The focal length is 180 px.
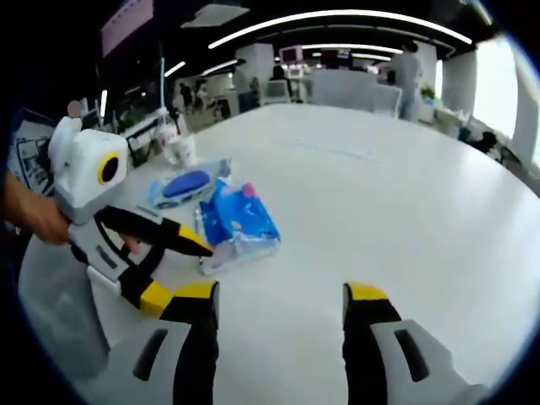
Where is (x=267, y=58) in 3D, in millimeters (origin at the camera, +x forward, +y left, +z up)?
(3927, 299, 4293)

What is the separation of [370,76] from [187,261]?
1.292 meters

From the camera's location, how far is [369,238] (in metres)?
0.203

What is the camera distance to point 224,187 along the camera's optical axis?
26.7cm

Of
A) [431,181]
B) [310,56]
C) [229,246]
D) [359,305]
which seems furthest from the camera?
[310,56]

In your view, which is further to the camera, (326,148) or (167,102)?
(167,102)

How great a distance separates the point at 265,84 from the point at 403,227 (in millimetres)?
3008

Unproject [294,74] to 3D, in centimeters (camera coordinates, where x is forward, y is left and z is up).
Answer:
(274.8, -30.4, 249.9)

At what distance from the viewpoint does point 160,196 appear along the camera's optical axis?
328mm

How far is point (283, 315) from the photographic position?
0.149m

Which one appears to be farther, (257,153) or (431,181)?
(257,153)

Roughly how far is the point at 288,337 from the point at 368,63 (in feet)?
16.226

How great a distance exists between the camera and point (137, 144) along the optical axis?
1302 mm

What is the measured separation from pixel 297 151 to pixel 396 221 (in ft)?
0.907

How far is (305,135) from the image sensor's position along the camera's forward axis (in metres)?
0.494

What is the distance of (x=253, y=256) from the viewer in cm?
20.1

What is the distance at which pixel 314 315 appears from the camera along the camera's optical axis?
0.144 m

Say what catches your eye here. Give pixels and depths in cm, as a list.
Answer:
- straw (162,84): 46.2 cm
- blue packet (236,226): 21.8 cm
- white pouch (186,183): 33.7 cm
